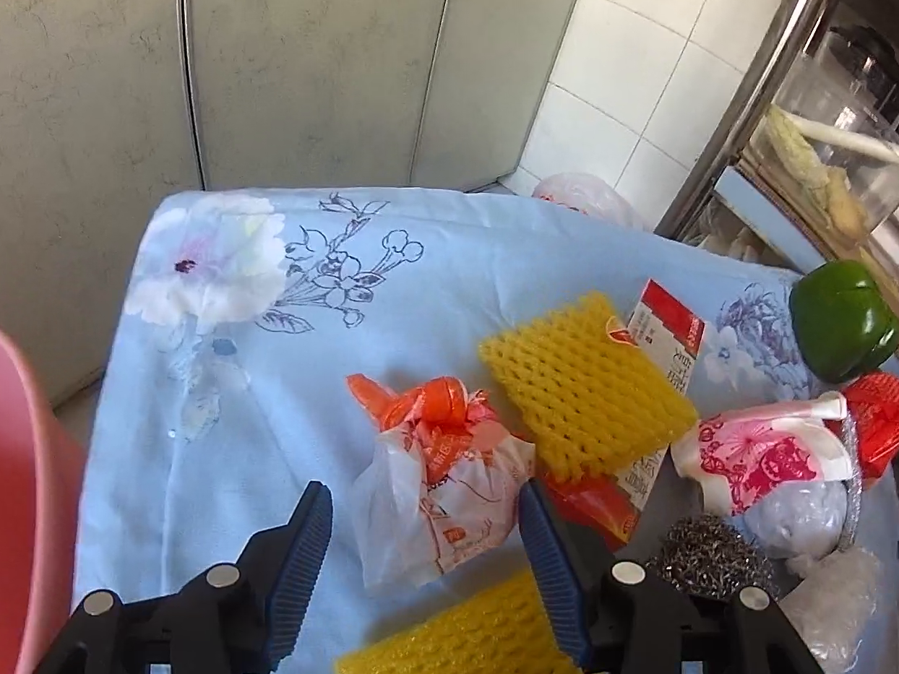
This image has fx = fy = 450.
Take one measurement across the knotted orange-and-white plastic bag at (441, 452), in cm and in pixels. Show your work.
Physical size ≈ 5.8 cm
Opposite edges: (440, 377), (443, 575)
Size in the image = √((443 − 440)² + (575 − 377)²) = 198 px
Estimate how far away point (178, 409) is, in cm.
14.7
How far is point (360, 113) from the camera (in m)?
0.581
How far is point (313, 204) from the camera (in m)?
0.204
